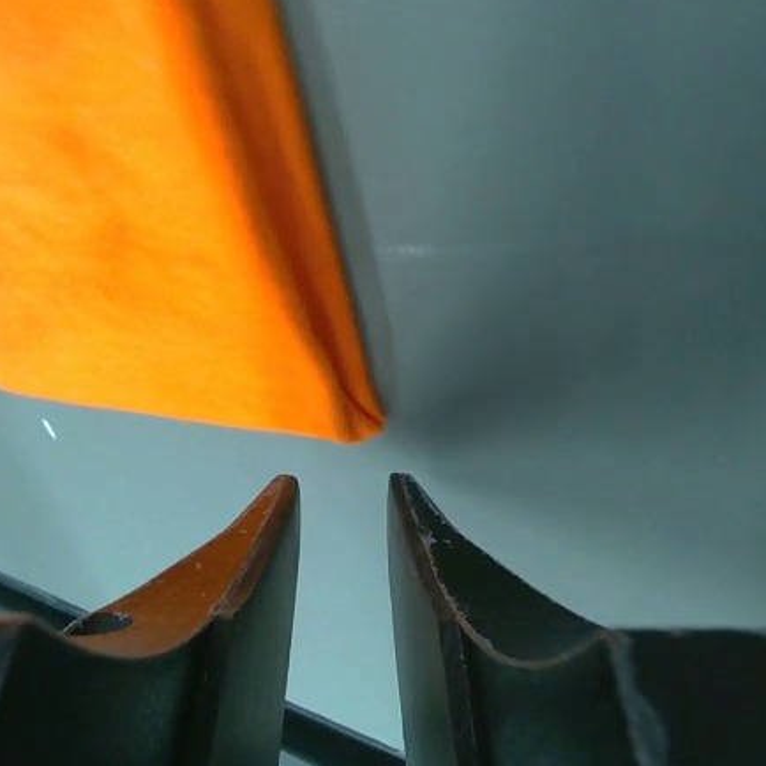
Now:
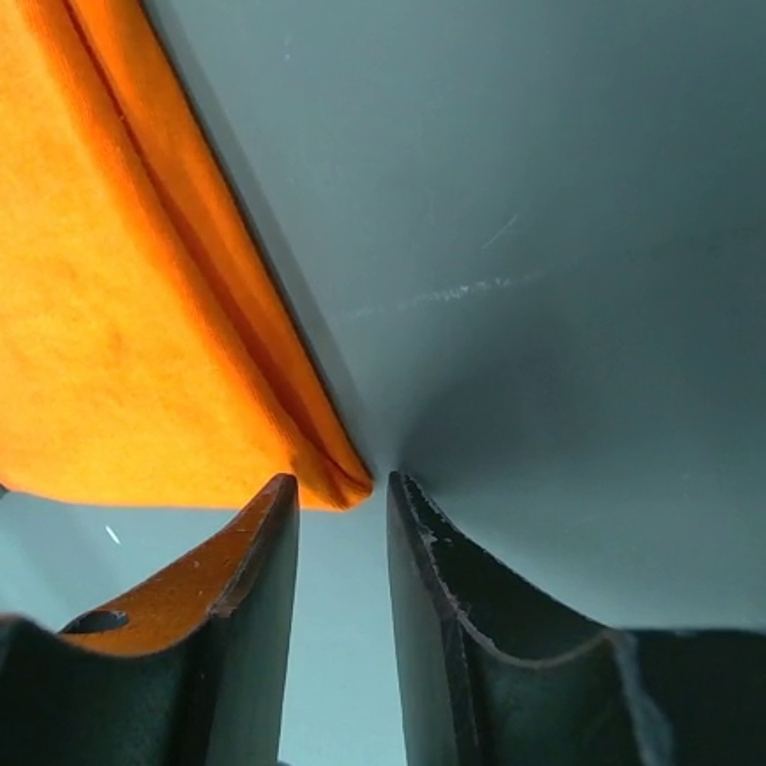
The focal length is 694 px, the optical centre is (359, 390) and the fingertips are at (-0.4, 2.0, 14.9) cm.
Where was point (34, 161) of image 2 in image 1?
[56, 9]
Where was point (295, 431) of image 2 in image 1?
[321, 362]
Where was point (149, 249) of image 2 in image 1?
[199, 145]
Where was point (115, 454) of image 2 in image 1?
[91, 352]
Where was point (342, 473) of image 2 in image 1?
[358, 408]
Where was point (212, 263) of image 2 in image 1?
[270, 173]
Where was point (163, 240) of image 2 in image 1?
[221, 139]
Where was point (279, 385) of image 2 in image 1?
[314, 312]
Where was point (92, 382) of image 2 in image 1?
[77, 270]
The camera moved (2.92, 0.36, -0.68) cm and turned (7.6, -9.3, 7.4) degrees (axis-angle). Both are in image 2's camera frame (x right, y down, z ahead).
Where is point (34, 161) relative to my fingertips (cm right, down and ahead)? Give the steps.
Match in image 1: (56, 9)
Lens distortion: small
With the camera's turn undone = (56, 9) rotated by (-7.6, 9.3, -7.4) degrees = (160, 168)
Parallax in x = 160 - 34 = 126 px
Pixels from centre = 160 - 359 = -199 px
Depth = (focal length * move right - pixels from centre * move ahead) / parallax = (694 * 2.92 - (-199) * (-0.68)) / 126 = (2026.48 - 135.32) / 126 = 1891.16 / 126 = 15.0 cm
Right of the camera = (x - centre x) * depth / focal length = (34 - 359) * 15.0 / 694 = -7.0 cm
Down from the camera = (y - centre y) * depth / focal length = (161 - 390) * 15.0 / 694 = -4.9 cm
From the fingertips = (right, down, depth) - fingertips = (-7.0, -4.9, 15.0) - (-0.4, 2.0, 14.9) = (-6.6, -6.9, 0.1) cm
Between the fingers? no
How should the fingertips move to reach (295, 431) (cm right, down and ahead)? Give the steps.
Match in image 1: (321, 362)
Lens distortion: small
With the camera's turn undone = (321, 362) rotated by (-7.6, 9.3, -7.4) degrees = (437, 452)
Parallax in x = 437 - 295 = 142 px
Pixels from centre = 437 - 359 = 78 px
Depth = (focal length * move right - pixels from centre * move ahead) / parallax = (694 * 2.92 - 78 * (-0.68)) / 142 = (2026.48 - (-53.04)) / 142 = 2079.52 / 142 = 14.6 cm
Right of the camera = (x - centre x) * depth / focal length = (295 - 359) * 14.6 / 694 = -1.3 cm
Down from the camera = (y - centre y) * depth / focal length = (431 - 390) * 14.6 / 694 = 0.9 cm
From the fingertips = (right, down, depth) - fingertips = (-1.3, 0.9, 14.6) - (-0.4, 2.0, 14.9) = (-0.9, -1.1, -0.3) cm
Between the fingers? maybe
